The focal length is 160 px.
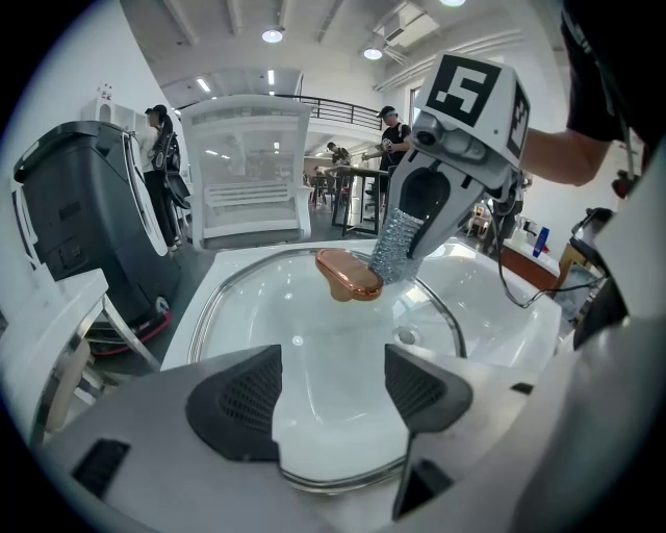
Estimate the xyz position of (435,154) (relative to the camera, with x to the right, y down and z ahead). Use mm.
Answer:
(100, -110, 117)

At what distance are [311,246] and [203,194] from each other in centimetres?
54.8

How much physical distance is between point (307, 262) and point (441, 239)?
203mm

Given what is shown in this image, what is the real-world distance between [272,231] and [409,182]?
22.39 inches

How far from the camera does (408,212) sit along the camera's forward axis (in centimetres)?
16.9

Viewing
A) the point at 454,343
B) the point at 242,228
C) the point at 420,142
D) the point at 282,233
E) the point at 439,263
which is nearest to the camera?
the point at 420,142

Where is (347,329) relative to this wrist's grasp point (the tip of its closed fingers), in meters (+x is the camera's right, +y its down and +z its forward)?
(0.007, 0.018, 0.059)

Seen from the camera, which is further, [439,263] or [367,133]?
[367,133]

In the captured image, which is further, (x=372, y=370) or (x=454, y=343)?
(x=454, y=343)

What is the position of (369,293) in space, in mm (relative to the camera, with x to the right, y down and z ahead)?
(27, 19, 112)

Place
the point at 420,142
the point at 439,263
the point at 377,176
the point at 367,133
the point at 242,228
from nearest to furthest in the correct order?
the point at 420,142 → the point at 439,263 → the point at 242,228 → the point at 377,176 → the point at 367,133

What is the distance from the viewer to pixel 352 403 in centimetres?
10.0

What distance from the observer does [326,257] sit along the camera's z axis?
0.144 m

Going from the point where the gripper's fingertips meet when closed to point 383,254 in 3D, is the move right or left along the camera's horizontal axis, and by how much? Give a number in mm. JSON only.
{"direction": "right", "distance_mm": 41}

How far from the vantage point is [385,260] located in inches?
6.04

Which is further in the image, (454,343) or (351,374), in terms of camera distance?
(454,343)

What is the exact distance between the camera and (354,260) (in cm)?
14.5

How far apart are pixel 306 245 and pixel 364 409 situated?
0.292 meters

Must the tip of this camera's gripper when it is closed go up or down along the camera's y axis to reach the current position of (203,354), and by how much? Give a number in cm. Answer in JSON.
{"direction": "down", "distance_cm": 2.6}

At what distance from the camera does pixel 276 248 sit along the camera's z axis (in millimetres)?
307

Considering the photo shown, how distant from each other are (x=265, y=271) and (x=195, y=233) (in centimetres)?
52.8

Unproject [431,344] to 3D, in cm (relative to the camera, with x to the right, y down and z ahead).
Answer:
(11.2, 8.9, 15.1)

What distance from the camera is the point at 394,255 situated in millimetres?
155

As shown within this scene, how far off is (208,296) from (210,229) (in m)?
0.486

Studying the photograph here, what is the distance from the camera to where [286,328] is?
0.528 feet

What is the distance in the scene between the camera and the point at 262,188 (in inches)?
22.22

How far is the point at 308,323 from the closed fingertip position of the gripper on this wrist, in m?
0.073
